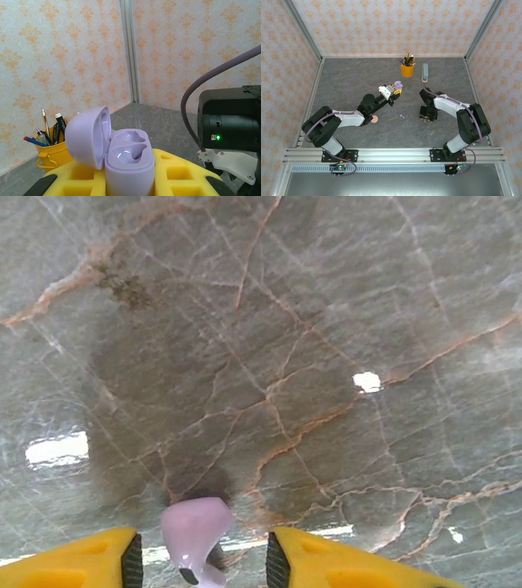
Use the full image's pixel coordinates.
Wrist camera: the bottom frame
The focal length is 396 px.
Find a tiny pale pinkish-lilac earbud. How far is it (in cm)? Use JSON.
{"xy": [195, 533], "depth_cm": 8.7}
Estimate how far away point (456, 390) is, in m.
0.078
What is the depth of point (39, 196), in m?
0.066
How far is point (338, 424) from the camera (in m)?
0.083
